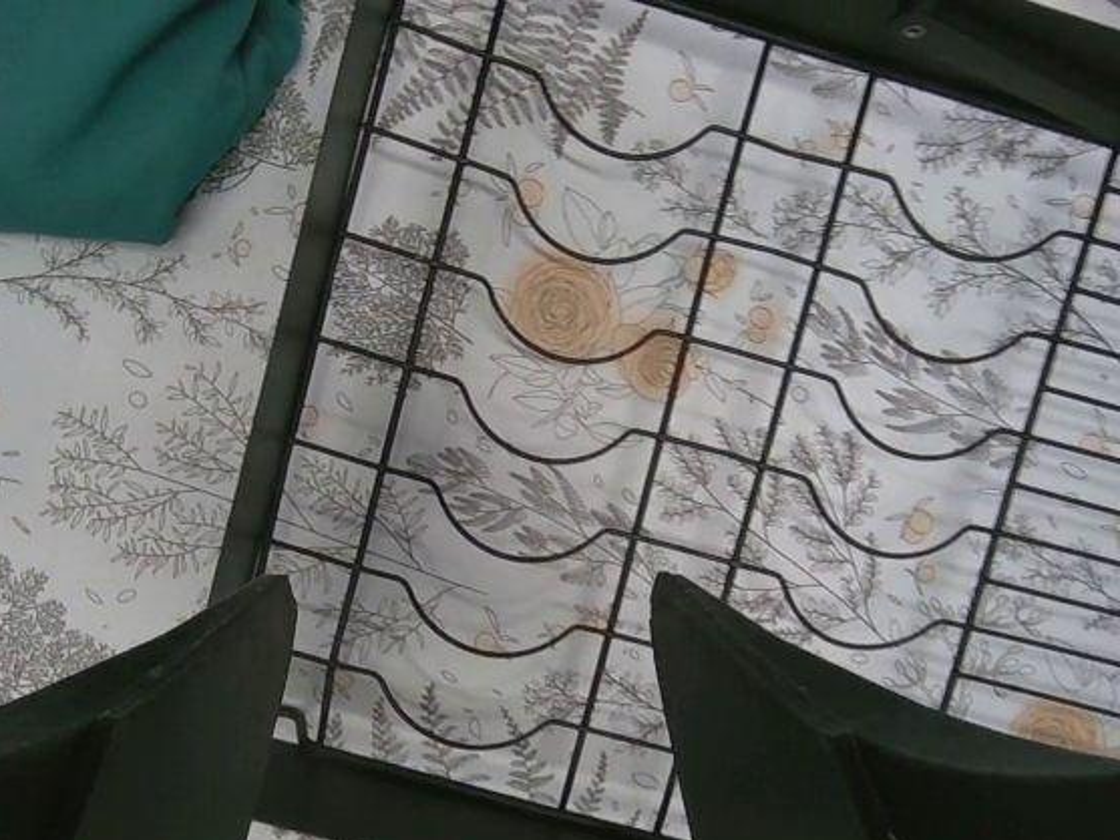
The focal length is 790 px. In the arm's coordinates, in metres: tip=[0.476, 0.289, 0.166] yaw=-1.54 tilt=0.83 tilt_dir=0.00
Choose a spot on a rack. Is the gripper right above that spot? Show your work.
Rack: at (537, 832)
Spot straight below the gripper: (463, 527)
Offset right in the picture ≈ 0.023 m
Offset up in the picture ≈ -0.096 m
Picture right, in the arm's axes = (cos(yaw), sin(yaw)) = (cos(-1.54), sin(-1.54)) = (0.031, -1.000)
Picture up, in the arm's axes = (-sin(yaw), cos(yaw)) = (1.000, 0.031)
Move = offset right × picture right + offset up × picture up = 0.023 × (0.031, -1.000) + (-0.096) × (1.000, 0.031) = (-0.095, -0.026) m
Target = tip + move = (0.476, 0.289) + (-0.095, -0.026) = (0.381, 0.263) m
Distance to move = √((-0.095)² + (-0.026)²) = 0.098 m
Lined up (within 0.02 m)? 0.098 ≥ 0.02, so no
